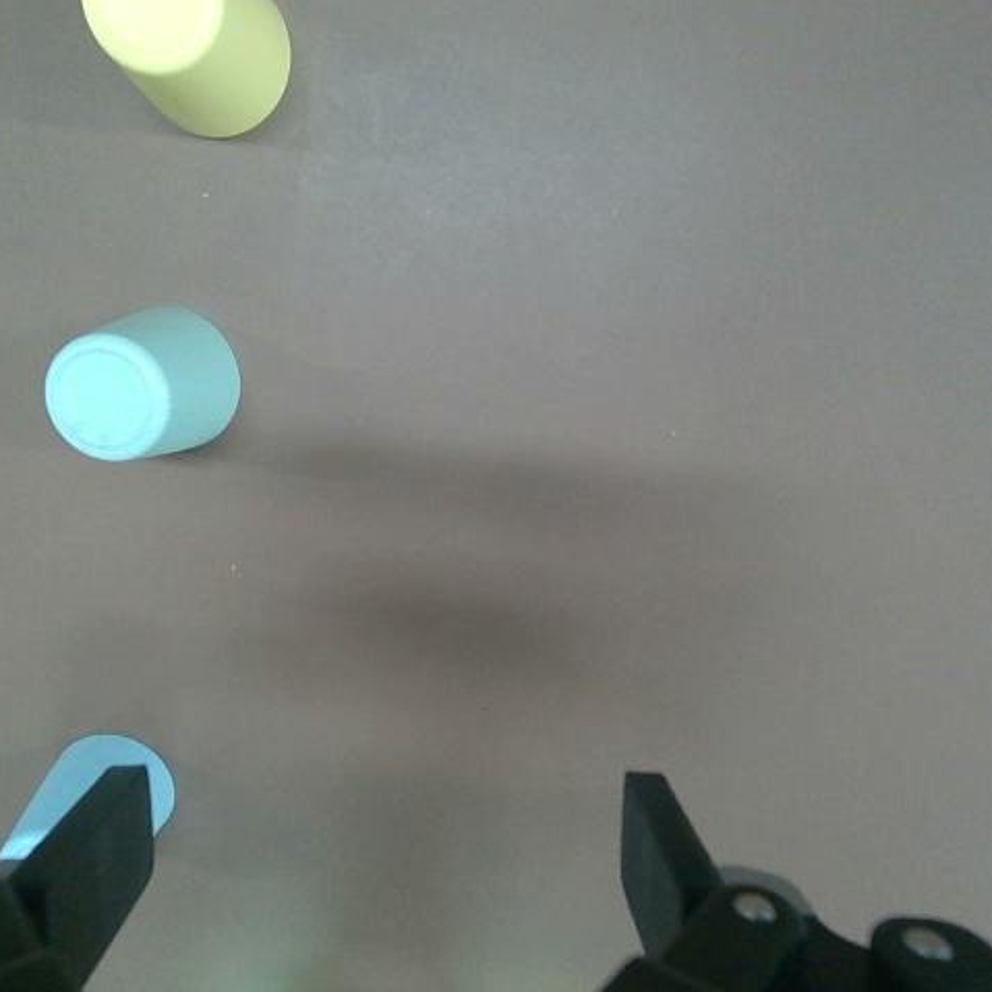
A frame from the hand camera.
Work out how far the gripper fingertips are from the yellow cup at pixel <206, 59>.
Approx. 301 mm.
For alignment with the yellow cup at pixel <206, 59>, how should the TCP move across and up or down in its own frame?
86 mm to the left, then 219 mm up.
